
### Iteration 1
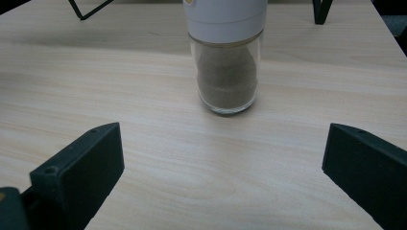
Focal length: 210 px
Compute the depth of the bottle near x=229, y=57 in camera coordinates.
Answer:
0.154 m, roughly.
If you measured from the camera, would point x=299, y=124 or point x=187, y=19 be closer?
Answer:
Point x=187, y=19, I think.
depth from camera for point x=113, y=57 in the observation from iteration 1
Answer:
0.308 m from the camera.

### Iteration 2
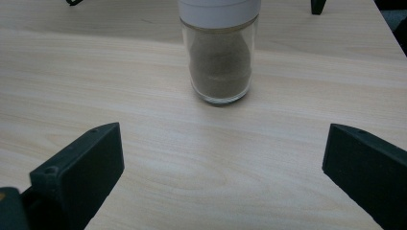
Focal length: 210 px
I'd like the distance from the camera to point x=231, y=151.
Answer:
About 0.167 m from the camera.
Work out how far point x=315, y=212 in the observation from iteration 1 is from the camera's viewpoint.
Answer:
Its depth is about 0.137 m.
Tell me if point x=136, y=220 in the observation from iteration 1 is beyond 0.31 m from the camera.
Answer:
no
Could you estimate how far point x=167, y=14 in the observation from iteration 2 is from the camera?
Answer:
Close to 0.347 m.
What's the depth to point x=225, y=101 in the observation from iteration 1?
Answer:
Roughly 0.187 m.
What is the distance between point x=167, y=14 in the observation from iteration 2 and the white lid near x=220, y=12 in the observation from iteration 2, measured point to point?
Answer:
0.250 m
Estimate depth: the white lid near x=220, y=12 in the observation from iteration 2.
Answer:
The camera is 0.130 m from the white lid near x=220, y=12 in the observation from iteration 2.
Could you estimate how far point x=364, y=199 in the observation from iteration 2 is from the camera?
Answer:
Depth: 0.072 m.
